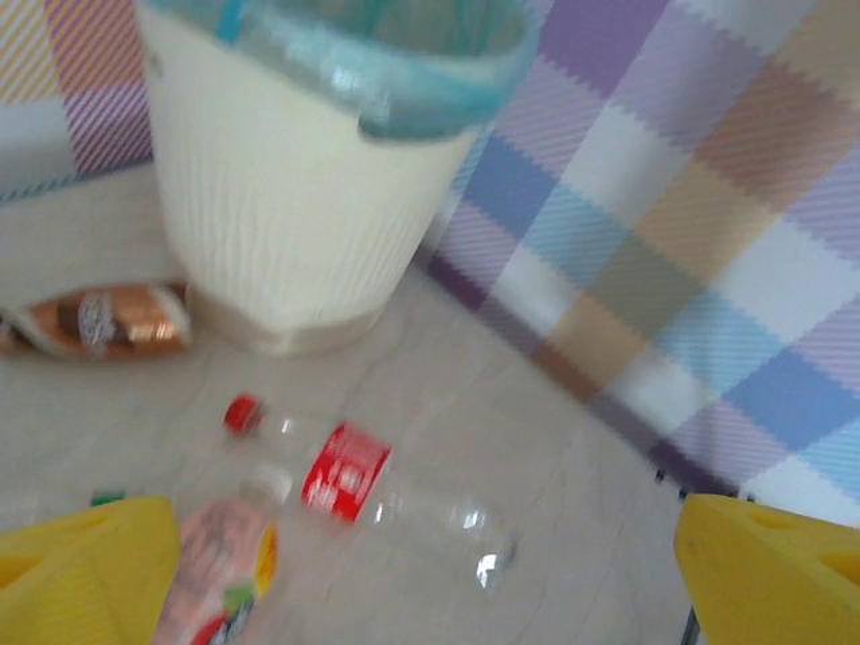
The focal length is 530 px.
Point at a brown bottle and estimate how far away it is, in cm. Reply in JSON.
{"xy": [117, 321], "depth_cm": 39.5}
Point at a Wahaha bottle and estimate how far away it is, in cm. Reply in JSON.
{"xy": [347, 470], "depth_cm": 37.7}
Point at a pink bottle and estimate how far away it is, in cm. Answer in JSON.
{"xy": [229, 563], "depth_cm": 30.7}
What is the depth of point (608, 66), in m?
0.458
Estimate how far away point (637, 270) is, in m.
0.529
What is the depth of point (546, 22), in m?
0.469
